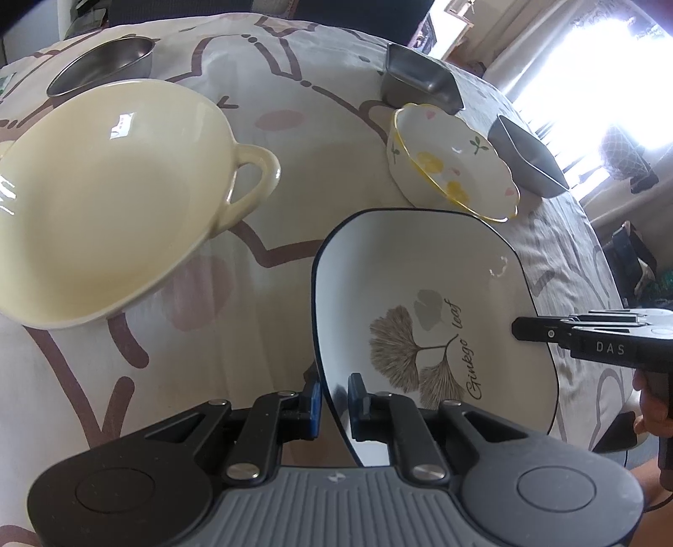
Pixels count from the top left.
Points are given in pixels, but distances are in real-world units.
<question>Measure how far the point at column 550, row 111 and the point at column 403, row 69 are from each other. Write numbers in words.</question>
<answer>Two thousand six hundred eighty-six millimetres</answer>
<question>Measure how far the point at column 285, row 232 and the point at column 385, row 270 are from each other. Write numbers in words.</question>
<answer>Seventy-four millimetres</answer>
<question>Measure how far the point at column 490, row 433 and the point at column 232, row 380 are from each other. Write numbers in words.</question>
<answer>One hundred thirty-six millimetres</answer>
